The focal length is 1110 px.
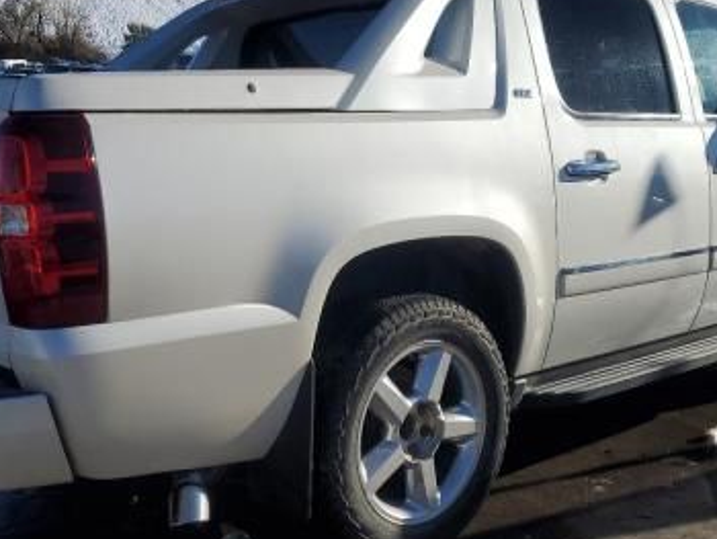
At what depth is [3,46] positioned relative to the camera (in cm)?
7004

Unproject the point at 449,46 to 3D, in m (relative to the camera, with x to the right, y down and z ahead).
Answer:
(0.30, -0.74, 3.65)

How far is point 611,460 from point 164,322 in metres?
2.40

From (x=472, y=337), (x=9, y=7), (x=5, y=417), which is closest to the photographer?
(x=5, y=417)

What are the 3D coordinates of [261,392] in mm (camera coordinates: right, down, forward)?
(-262, 331, 2982)

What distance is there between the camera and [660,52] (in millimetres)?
4389

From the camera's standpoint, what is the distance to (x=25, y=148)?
265 cm

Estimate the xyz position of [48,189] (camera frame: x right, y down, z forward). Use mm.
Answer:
(-742, -191, 2647)

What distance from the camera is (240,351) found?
2.91 m

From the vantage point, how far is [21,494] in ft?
13.8

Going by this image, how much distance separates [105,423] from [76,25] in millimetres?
75465

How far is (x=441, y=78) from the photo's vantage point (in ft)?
11.4

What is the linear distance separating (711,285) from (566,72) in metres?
1.17

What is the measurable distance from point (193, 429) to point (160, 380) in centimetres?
20

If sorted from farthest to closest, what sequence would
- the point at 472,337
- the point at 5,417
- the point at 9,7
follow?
1. the point at 9,7
2. the point at 472,337
3. the point at 5,417

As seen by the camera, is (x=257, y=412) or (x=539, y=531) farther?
(x=539, y=531)

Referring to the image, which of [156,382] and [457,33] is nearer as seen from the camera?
[156,382]

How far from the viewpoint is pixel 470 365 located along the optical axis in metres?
3.56

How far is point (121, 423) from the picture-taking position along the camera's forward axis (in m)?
2.76

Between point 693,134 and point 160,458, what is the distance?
2.52m

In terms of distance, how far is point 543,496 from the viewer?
411cm

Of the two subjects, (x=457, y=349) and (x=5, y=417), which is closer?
(x=5, y=417)

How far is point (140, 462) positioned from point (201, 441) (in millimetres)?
172
